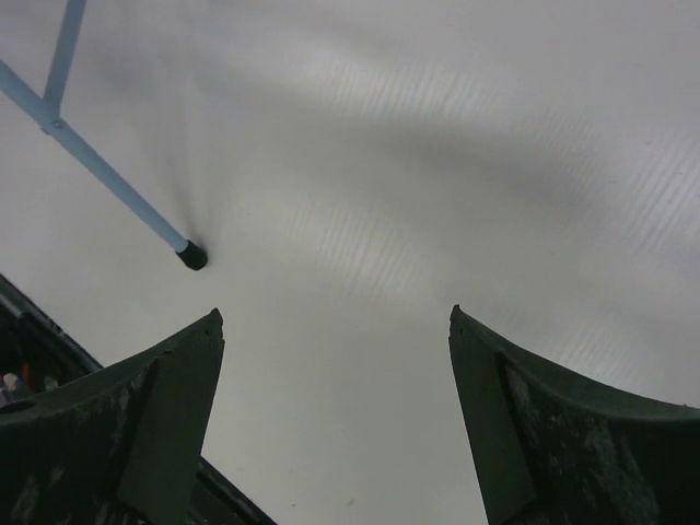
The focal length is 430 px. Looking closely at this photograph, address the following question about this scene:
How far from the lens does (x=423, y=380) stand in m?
0.317

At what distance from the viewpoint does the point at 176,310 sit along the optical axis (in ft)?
1.393

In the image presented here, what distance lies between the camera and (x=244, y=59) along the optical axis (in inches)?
13.12

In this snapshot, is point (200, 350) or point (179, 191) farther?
point (179, 191)

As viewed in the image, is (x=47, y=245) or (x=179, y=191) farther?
(x=47, y=245)

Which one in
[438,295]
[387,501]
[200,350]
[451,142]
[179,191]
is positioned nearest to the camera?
[200,350]

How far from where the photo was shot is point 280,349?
37.3cm

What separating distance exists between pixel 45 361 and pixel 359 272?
18.68 inches

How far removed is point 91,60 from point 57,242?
213mm

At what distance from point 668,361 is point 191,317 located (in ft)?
1.247

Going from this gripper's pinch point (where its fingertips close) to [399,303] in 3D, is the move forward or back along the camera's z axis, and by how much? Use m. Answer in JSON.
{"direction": "forward", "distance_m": 0.165}

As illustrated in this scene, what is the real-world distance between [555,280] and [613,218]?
0.158ft

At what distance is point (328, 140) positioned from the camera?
0.315m

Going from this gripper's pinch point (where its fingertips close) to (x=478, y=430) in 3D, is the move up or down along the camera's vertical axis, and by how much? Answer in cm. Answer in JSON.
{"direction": "down", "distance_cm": 2.5}

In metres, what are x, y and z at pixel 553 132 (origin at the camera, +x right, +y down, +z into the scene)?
(0.117, -0.077, 0.248)

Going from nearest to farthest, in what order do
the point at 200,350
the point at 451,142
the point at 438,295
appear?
the point at 200,350 → the point at 451,142 → the point at 438,295

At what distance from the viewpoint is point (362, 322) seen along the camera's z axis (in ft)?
1.086

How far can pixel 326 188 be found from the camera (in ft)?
1.059

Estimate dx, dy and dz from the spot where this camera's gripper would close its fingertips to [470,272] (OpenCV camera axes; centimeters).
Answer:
(8.5, -1.4, 13.7)

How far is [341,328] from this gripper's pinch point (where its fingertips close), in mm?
194

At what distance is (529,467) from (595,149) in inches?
8.49

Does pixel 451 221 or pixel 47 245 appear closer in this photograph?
pixel 451 221

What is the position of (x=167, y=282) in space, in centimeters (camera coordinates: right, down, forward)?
(-18.3, 1.8, 42.3)

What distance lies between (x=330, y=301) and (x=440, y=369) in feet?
0.321

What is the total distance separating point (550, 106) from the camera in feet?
0.808

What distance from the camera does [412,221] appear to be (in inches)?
11.72

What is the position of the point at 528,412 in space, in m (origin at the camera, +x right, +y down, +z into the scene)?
(0.034, 0.029, 0.082)
